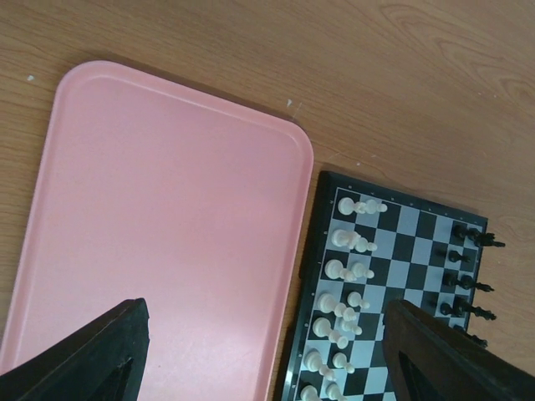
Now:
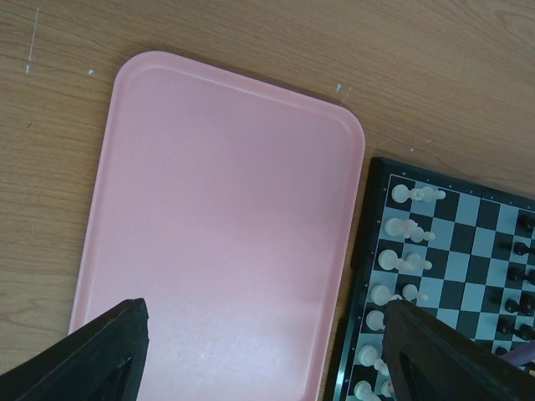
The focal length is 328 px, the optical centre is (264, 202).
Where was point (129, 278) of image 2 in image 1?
[72, 292]
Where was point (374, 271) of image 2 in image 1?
[320, 280]
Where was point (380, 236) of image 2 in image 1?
[327, 247]
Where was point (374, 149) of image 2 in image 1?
[322, 162]
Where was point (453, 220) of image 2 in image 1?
[395, 231]
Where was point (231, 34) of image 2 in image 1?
[183, 47]
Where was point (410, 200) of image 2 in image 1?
[354, 212]
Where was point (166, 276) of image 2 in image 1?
[112, 290]
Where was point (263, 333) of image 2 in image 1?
[212, 343]
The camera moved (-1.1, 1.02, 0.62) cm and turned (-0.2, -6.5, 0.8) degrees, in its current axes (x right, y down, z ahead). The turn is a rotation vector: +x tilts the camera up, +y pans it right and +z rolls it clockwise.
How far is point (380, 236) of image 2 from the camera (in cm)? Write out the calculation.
Match in image 1: (327, 247)
Lens distortion: small
With the camera's turn undone = (327, 247) rotated by (0.2, 6.5, -0.8) degrees = (367, 246)
Disparity in x = 367 − 380 = -13 px
Pixels from centre = 367 − 264 = 103 px
Depth = (focal length × move right − pixels from centre × move ahead) / disparity = (328 × (-1.1) − 103 × 0.62) / (-13) = (-360.8 − 63.86) / (-13) = -424.66 / (-13) = 32.7 cm
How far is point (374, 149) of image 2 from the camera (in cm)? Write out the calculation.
Match in image 1: (322, 162)
Lens distortion: small
With the camera's turn undone = (322, 162) rotated by (0.2, 6.5, -0.8) degrees = (361, 159)
Disparity in x = 361 − 374 = -13 px
Pixels from centre = 361 − 264 = 97 px
Depth = (focal length × move right − pixels from centre × move ahead) / disparity = (328 × (-1.1) − 97 × 0.62) / (-13) = (-360.8 − 60.14) / (-13) = -420.94 / (-13) = 32.4 cm
